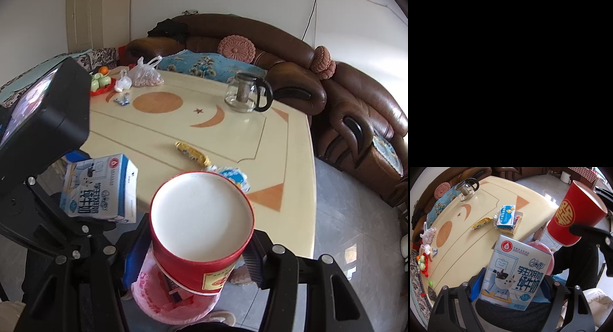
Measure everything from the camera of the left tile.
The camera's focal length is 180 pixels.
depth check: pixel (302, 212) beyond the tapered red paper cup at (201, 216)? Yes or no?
yes
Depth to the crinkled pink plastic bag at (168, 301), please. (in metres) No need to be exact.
0.50 metres
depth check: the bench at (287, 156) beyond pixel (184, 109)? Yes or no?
no
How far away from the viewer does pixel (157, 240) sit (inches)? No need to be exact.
3 inches
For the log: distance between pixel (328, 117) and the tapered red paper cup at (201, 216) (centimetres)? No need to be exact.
146 centimetres
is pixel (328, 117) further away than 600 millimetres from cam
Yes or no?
yes
